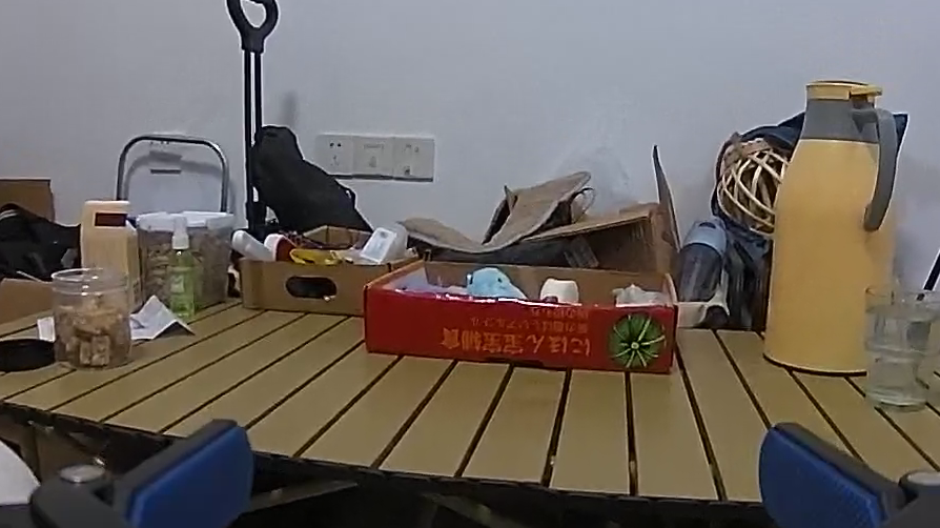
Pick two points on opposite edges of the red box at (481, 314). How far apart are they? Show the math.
Real size ≈ 32.4 cm
Edge pixels: (365, 308), (675, 324)
Apparent size = √((675 - 365)² + (324 - 308)²) = 310 px
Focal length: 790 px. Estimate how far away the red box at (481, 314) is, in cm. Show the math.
Depth = focal length × real size / apparent size = 790 × 32.4 / 310 = 82.6 cm
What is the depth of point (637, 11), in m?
1.537
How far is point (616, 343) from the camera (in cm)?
78.7
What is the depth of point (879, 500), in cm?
9.1
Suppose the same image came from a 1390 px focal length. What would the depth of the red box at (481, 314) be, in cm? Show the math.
Depth = focal length × real size / apparent size = 1390 × 32.4 / 310 = 145.3 cm
